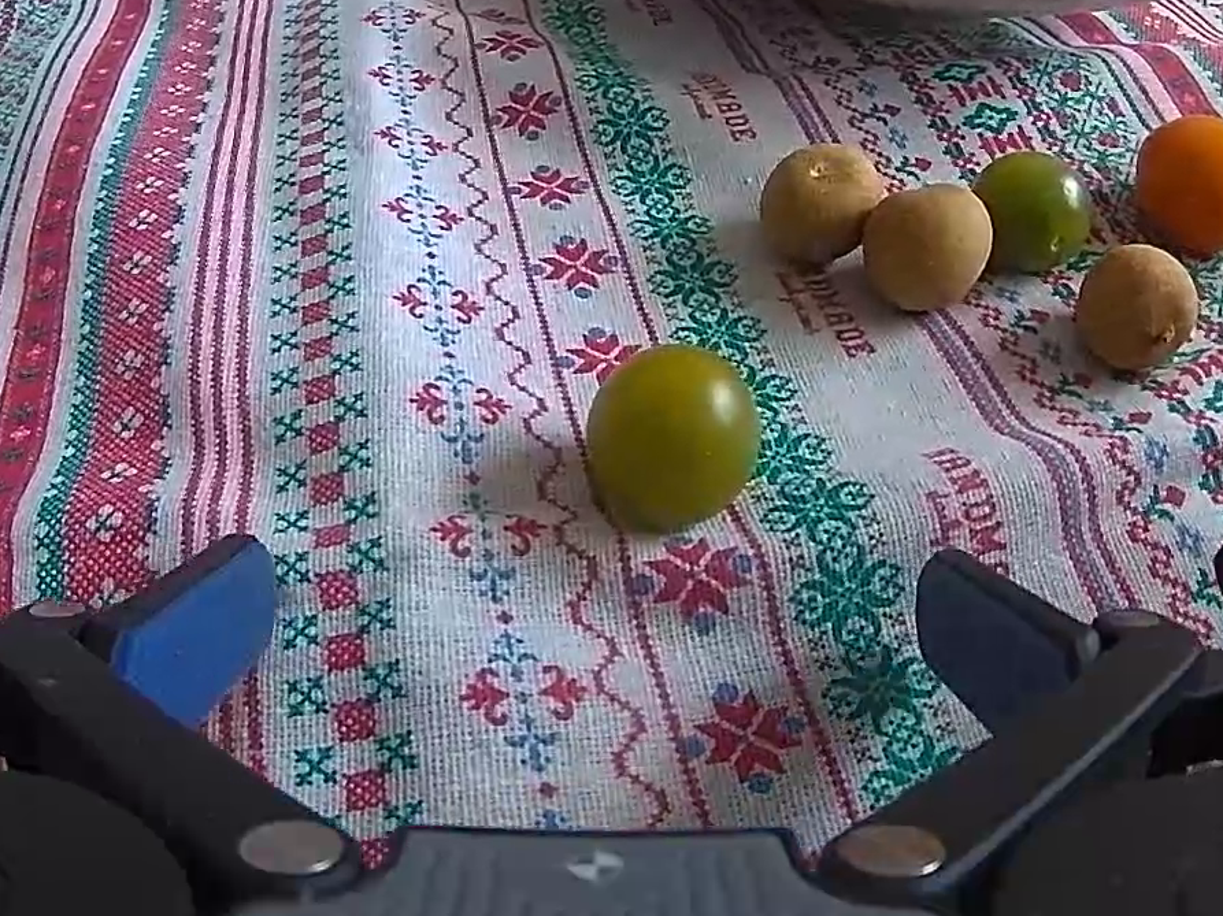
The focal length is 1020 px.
Operator: To widen the gap between the orange tomato near (1199, 174) and the tan round fruit near (925, 248) by moving only the tan round fruit near (925, 248), should it be shoved left or right in the image?
Robot: left
Operator: If your gaze crosses the photo side to side and lands on the green tomato near (674, 427) later than the orange tomato near (1199, 174), which edge is it heading toward, left or right?
Robot: left
Operator: After releasing the green tomato near (674, 427), which way in the camera image should the wrist move to get to the tan round fruit near (925, 248), right or left?
Robot: right
Operator: Turn the image a quarter turn anticlockwise: which of the orange tomato near (1199, 174) or the green tomato near (674, 427) is then nearer the left-hand edge?
Robot: the orange tomato
